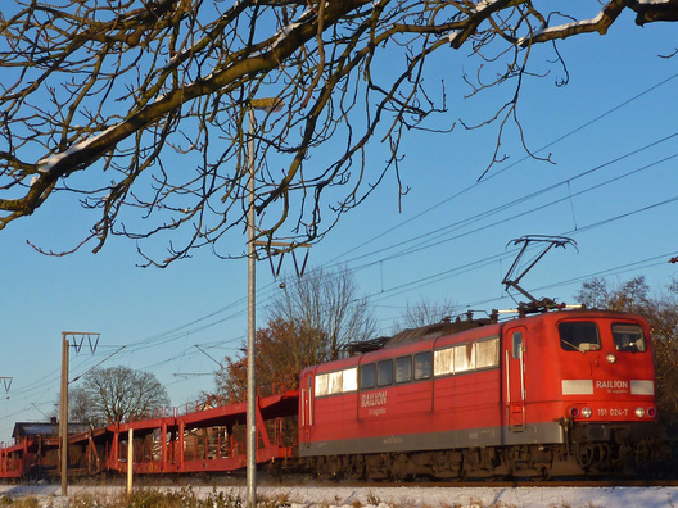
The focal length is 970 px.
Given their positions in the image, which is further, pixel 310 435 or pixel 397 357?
pixel 310 435

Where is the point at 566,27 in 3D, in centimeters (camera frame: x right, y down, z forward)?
(178, -177, 771)

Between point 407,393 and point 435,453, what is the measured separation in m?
1.43

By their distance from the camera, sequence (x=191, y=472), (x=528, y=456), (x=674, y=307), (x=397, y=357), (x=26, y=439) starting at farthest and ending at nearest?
(x=26, y=439), (x=674, y=307), (x=191, y=472), (x=397, y=357), (x=528, y=456)

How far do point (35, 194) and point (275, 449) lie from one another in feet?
79.0

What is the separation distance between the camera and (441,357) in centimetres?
2043

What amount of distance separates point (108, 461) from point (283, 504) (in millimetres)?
27673

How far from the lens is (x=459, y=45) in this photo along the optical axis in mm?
6686

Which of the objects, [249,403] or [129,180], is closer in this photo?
[129,180]

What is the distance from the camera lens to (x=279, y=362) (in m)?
49.5

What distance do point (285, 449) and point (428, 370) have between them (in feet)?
29.7

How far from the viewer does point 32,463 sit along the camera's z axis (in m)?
53.3

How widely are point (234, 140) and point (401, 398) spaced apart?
15.6m

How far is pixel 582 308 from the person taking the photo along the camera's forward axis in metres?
19.1

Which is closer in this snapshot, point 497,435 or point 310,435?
point 497,435

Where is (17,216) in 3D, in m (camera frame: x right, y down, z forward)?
(-1.87, -0.22, 5.54)

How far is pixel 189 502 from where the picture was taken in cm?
1604

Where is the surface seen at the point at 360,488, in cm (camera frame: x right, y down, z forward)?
(44, 499, 2067)

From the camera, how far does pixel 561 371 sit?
57.7 ft

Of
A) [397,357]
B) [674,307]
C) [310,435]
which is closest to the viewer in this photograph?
[397,357]

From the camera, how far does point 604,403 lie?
1773cm

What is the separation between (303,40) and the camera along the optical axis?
6.11m

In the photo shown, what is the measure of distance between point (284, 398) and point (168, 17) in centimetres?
2287
